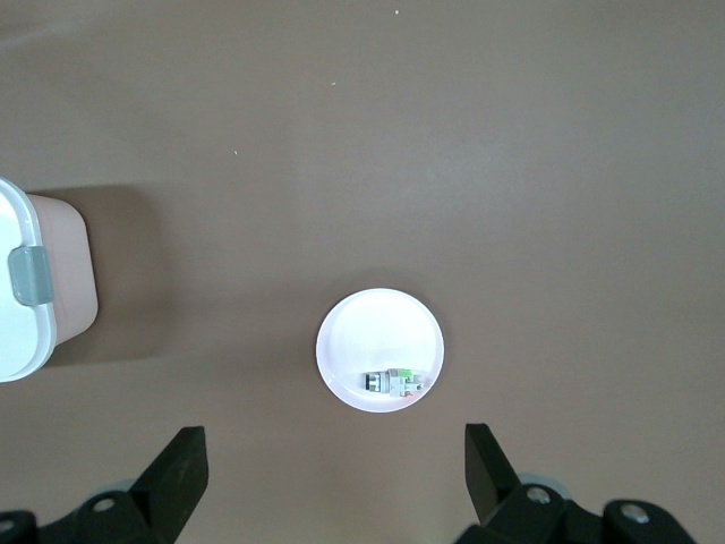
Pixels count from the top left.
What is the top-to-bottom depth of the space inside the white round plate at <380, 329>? About 14 millimeters
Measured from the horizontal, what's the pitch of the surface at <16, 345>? About 1 deg
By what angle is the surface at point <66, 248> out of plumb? About 12 deg
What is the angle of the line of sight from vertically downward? About 7 deg
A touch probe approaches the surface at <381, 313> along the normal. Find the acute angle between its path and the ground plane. About 89 deg
